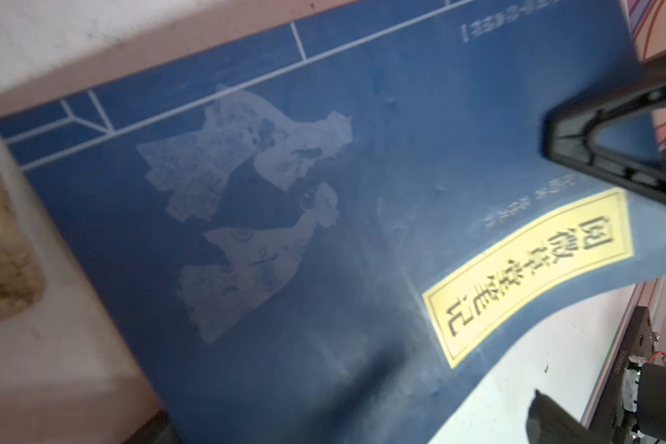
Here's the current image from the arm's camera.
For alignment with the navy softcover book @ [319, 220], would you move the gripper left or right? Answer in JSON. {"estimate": "left"}
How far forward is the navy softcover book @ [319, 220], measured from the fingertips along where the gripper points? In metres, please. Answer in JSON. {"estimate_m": 0.027}
